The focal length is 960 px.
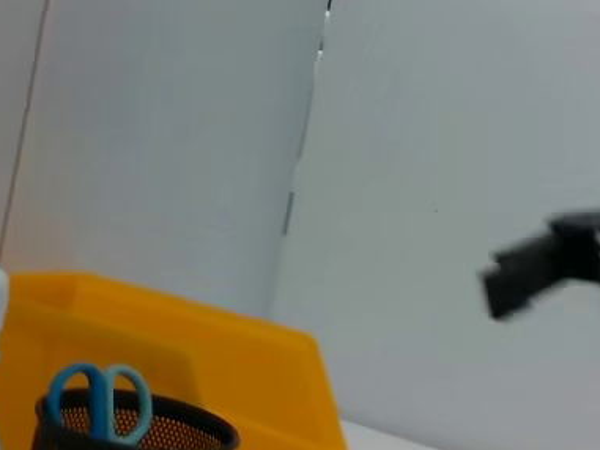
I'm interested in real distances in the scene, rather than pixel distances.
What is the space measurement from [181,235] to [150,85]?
0.142 m

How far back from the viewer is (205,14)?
73.9cm

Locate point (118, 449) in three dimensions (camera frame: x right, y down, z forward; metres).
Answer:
(-0.065, 0.081, 0.345)

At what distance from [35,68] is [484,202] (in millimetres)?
443

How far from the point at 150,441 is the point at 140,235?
0.320m

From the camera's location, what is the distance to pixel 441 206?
0.884 metres

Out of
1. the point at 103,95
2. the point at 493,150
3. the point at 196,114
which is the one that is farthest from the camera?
the point at 493,150

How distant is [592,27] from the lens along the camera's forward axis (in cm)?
83.6

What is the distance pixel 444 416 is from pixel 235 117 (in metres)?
0.326

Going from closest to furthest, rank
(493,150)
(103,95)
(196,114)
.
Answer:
(103,95) → (196,114) → (493,150)

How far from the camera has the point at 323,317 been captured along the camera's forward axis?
926mm

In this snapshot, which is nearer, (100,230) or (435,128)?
(100,230)

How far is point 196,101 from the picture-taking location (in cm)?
75.5

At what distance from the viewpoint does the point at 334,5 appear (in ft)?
3.045

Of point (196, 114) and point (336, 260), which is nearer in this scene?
point (196, 114)

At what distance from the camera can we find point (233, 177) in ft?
2.740

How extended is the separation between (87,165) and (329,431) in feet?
0.796

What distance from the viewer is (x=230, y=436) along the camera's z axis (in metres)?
0.394

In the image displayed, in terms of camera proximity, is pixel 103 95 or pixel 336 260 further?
pixel 336 260

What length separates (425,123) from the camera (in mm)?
891

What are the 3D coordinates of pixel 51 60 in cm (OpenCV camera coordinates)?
(-15.6, -10.3, 58.9)

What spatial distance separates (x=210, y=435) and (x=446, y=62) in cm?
55.7

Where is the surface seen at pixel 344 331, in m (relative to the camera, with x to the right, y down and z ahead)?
(0.041, 0.101, 0.918)
